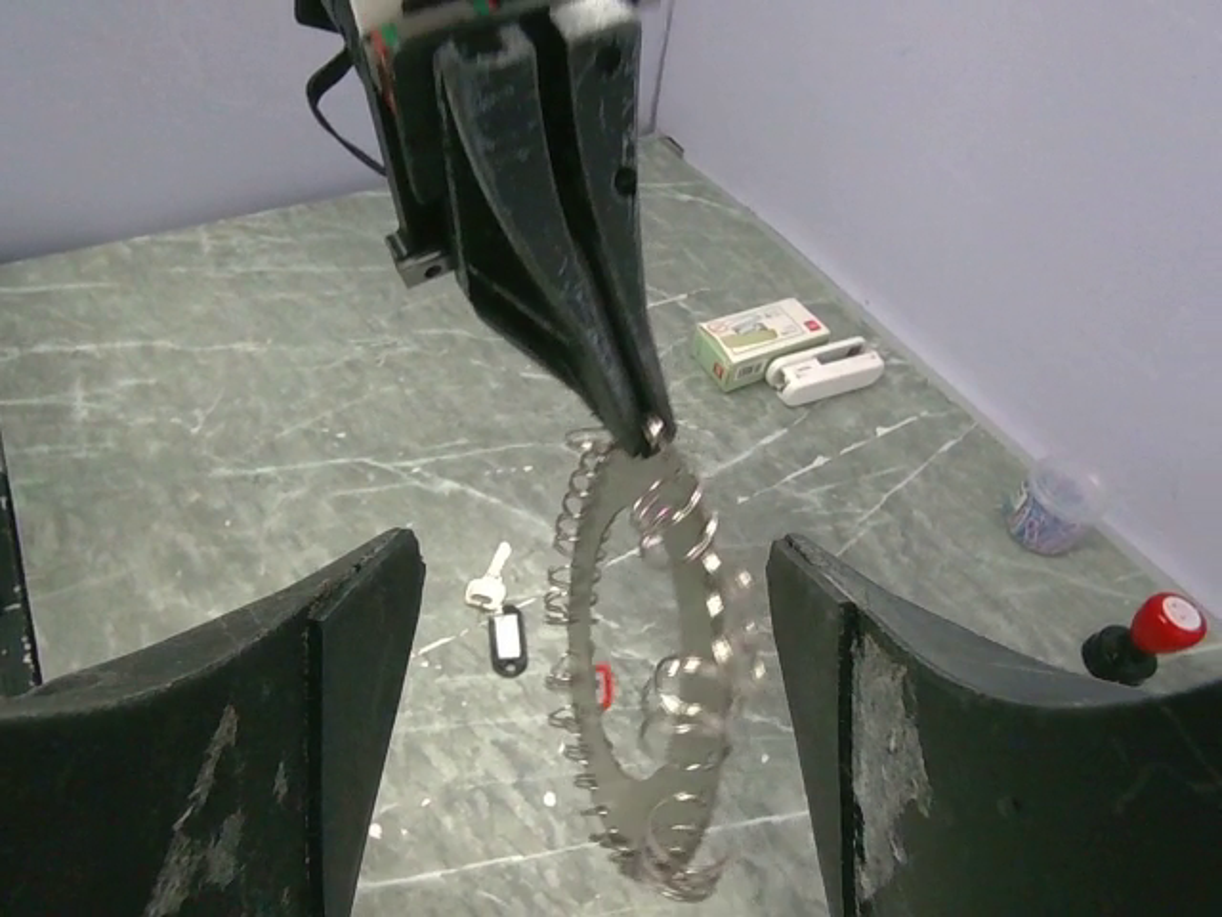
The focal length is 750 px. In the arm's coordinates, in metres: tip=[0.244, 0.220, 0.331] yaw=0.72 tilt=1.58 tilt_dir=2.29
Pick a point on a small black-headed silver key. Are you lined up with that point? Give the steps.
Small black-headed silver key: pixel (506, 625)
Where the gripper would land if lowered vertically: (546, 877)
Gap right in the picture ~ -0.035 m
Gap up in the picture ~ 0.144 m
Picture right, in the arm's axes = (cos(yaw), sin(yaw)) = (cos(0.72), sin(0.72)) = (0.752, 0.659)
Picture up, in the arm's axes = (-sin(yaw), cos(yaw)) = (-0.659, 0.752)
Move = gap right * picture right + gap up * picture up = -0.035 * (0.752, 0.659) + 0.144 * (-0.659, 0.752) = (-0.121, 0.085) m
Target = tip + move = (0.244, 0.220) + (-0.121, 0.085) = (0.123, 0.305) m
Distance to move = sqrt((-0.121)**2 + 0.085**2) = 0.148 m
Lined up (within 0.02 m)? 0.148 >= 0.02, so no
